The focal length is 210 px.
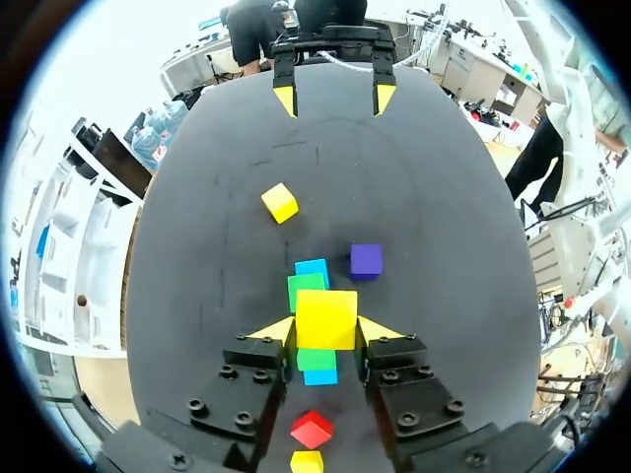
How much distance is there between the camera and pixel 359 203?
0.259 metres

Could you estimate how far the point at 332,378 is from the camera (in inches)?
6.34

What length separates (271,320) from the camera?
21.2cm

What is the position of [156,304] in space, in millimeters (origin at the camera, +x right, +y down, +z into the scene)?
(-247, 94, 219)

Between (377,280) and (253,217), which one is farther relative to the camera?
(253,217)

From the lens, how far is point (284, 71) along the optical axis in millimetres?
164

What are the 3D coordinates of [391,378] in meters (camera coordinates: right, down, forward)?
(0.024, 0.051, 0.061)

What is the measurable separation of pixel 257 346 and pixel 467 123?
1.704ft

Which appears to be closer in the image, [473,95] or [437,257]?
[437,257]

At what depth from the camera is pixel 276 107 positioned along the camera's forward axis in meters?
0.350

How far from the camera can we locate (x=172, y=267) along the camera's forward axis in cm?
23.9

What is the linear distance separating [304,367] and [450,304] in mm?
178

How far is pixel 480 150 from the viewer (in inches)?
11.53

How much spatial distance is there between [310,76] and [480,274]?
0.551 m

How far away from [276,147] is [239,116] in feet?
0.516

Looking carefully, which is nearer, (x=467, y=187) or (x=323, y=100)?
(x=467, y=187)

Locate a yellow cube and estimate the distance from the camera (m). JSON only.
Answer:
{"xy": [325, 317], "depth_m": 0.111}

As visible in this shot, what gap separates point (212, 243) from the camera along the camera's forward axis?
0.249 m
